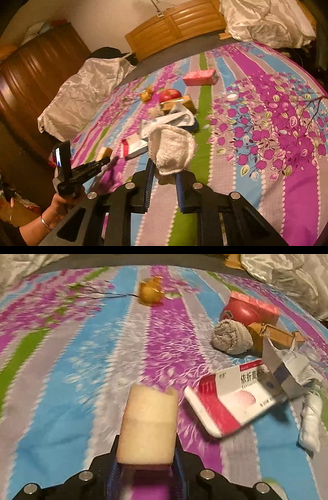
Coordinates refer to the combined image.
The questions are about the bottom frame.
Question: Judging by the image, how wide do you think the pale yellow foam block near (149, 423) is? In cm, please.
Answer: Probably around 3.2 centimetres.

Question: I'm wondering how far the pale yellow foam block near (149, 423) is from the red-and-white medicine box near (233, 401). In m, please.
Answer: approx 0.099 metres

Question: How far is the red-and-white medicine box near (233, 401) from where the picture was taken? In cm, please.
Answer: Somewhere near 16.2 centimetres.

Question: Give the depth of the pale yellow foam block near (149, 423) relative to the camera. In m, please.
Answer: About 0.105 metres.

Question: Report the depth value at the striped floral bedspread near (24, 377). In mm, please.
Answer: Maybe 201 millimetres.

